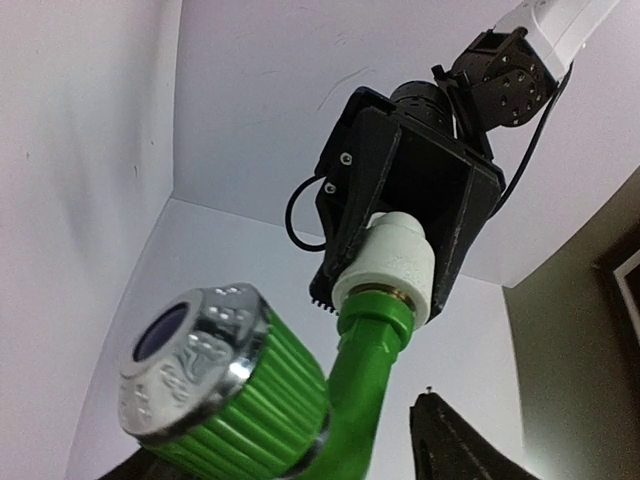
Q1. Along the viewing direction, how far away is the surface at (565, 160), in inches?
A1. The range from the camera to the surface at (565, 160) is 22.2 inches.

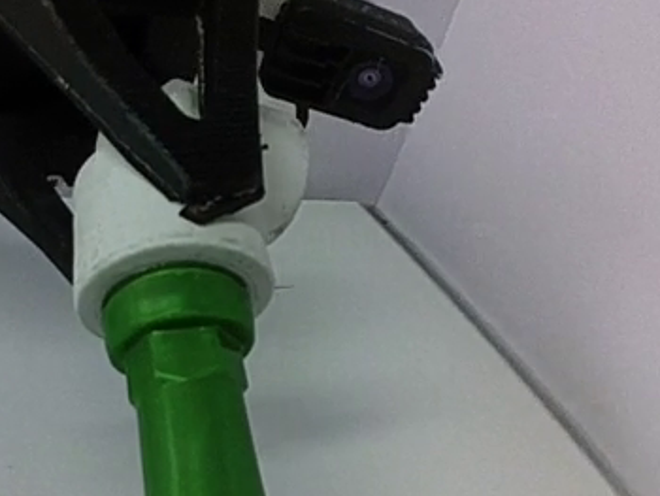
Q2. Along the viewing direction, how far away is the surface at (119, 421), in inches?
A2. The range from the camera to the surface at (119, 421) is 15.2 inches.

